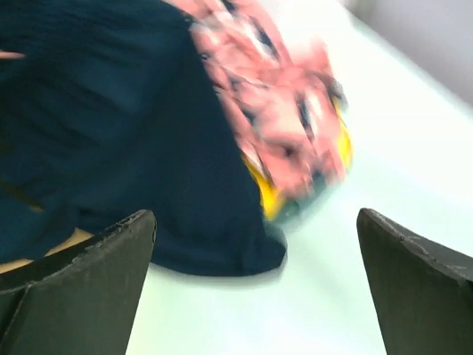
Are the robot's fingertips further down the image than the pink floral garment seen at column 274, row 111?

Yes.

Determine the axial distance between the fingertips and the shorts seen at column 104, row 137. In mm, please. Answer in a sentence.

The shorts seen at column 104, row 137 lies ahead of the gripper tips, along the gripper axis, by 136 millimetres.

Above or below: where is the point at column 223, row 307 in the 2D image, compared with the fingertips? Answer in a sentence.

The point at column 223, row 307 appears below the fingertips in the 2D image.

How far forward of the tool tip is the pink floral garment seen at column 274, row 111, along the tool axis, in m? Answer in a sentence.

The approach-axis offset between the TCP and the pink floral garment seen at column 274, row 111 is 0.238 metres.

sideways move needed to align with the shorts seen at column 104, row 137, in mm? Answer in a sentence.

The side-to-side move that centers the gripper on the shorts seen at column 104, row 137 is 132 millimetres left.

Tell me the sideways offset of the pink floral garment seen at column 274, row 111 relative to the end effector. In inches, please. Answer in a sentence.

The left-right offset of the pink floral garment seen at column 274, row 111 with respect to the end effector is 0.8 inches right.

